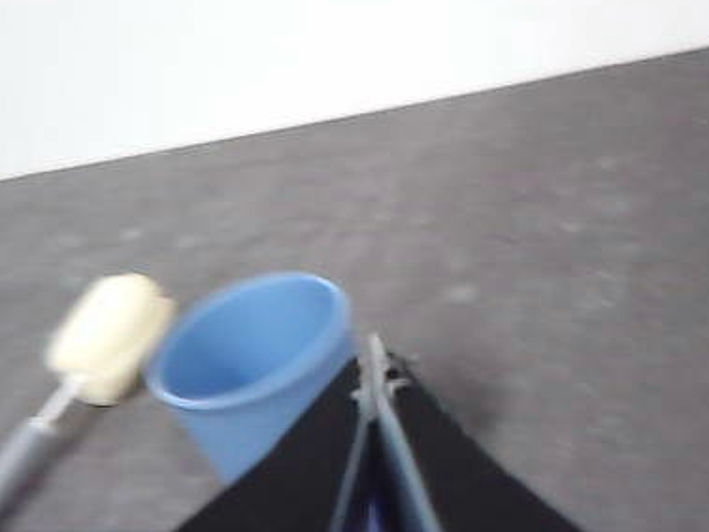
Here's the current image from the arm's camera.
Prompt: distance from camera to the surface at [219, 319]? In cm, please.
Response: Roughly 38.2 centimeters.

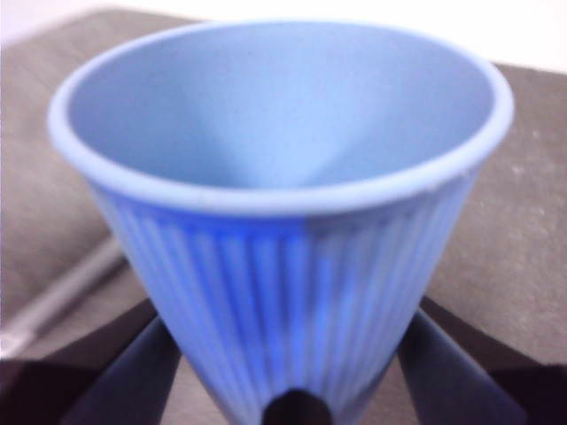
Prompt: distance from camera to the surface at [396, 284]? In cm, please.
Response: Roughly 6.6 centimeters.

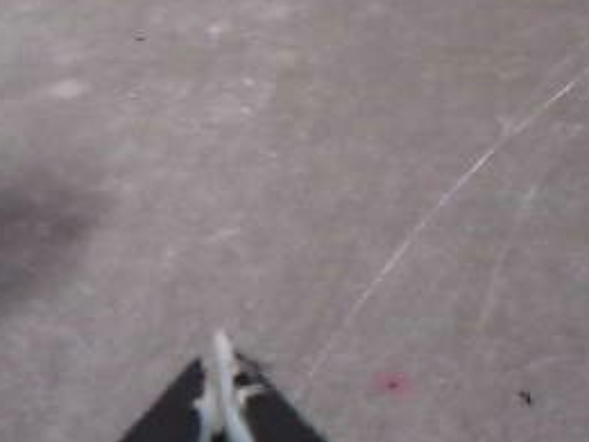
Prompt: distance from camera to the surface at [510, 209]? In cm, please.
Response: Roughly 36.2 centimeters.

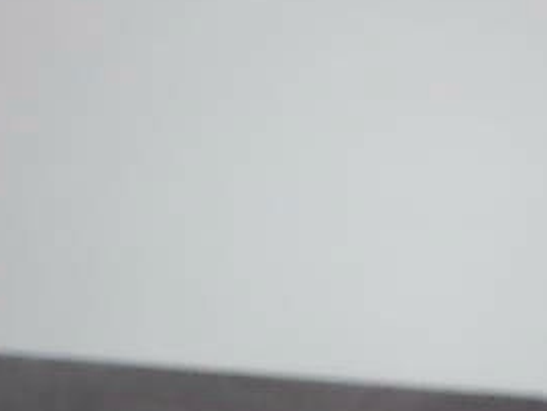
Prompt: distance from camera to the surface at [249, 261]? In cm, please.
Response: Roughly 83.4 centimeters.

